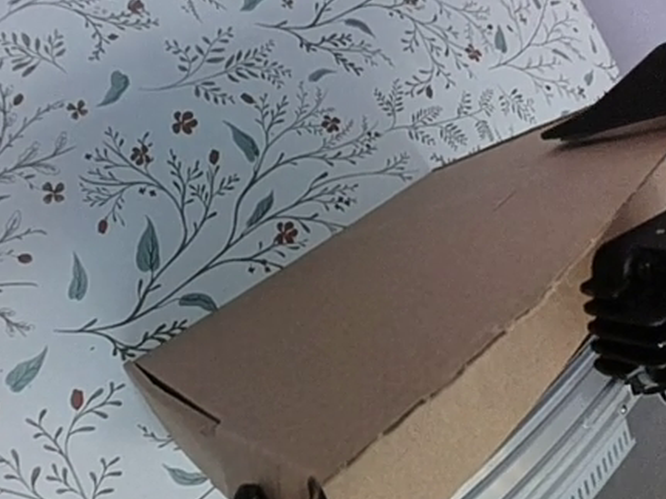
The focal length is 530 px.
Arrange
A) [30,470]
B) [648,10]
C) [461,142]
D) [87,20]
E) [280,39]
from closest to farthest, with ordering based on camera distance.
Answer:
1. [30,470]
2. [87,20]
3. [280,39]
4. [461,142]
5. [648,10]

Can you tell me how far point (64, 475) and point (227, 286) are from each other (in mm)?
149

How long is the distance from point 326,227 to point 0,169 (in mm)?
210

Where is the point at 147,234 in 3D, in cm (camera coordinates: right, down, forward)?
(-10.8, -0.9, 29.5)

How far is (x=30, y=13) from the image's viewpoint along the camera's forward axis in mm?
279

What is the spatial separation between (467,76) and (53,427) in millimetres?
416

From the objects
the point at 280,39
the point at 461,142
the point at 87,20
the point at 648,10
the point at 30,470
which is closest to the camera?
the point at 30,470

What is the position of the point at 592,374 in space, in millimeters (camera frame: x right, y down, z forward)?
(248, 118, 453)

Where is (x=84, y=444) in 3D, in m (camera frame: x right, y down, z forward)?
(-0.137, 0.111, 0.258)

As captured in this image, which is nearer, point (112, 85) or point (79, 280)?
point (79, 280)

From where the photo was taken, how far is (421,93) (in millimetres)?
409

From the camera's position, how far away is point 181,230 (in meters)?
0.305

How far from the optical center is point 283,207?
0.337 metres

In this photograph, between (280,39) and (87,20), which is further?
(280,39)

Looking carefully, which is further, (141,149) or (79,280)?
(141,149)

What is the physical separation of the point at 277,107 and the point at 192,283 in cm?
13.4

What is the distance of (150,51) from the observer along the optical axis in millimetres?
313

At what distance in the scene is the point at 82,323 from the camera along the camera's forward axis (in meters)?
0.270

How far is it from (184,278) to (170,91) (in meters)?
0.121

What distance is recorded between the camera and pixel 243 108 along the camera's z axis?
13.24 inches

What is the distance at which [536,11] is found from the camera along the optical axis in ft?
1.691

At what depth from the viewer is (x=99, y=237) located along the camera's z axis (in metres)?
0.282

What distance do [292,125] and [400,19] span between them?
0.155 m
